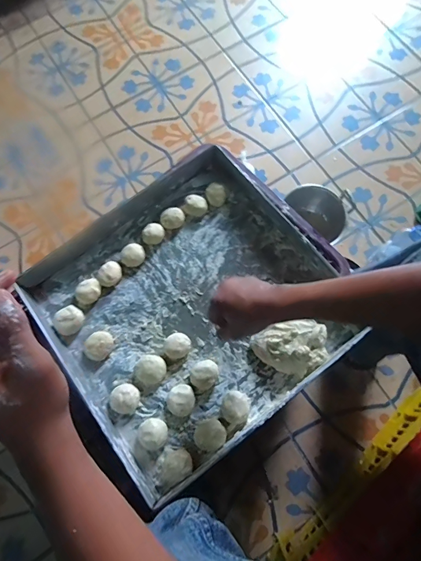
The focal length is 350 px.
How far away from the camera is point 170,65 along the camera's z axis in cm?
117.5

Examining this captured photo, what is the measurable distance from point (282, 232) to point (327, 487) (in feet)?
1.932

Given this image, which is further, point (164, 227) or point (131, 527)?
point (164, 227)

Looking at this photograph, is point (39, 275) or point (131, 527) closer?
point (131, 527)

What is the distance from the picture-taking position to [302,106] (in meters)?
1.094

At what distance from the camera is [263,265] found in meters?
0.664

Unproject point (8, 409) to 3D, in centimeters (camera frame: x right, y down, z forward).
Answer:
(-14.1, 9.1, 24.8)

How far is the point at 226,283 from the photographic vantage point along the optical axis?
1.716 ft

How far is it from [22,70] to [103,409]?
3.877 ft

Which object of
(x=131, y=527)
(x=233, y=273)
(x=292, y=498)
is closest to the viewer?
(x=131, y=527)

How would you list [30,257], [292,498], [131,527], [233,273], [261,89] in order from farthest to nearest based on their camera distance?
[261,89], [30,257], [292,498], [233,273], [131,527]

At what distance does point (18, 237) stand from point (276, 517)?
0.995m

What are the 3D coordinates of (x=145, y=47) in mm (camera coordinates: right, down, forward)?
(-222, -797, 1206)

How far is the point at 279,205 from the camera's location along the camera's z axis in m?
0.693

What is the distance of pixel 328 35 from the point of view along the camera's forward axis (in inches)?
48.03

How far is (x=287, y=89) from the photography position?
1125mm

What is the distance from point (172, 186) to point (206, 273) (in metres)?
0.195

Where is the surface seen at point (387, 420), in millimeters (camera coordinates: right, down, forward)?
(419, 331, 834)

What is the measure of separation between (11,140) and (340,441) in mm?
1292

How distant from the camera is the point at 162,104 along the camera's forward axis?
1.124m

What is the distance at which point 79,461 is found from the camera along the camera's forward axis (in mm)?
284

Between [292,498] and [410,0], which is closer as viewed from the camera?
[292,498]

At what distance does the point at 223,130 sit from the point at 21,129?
653 mm
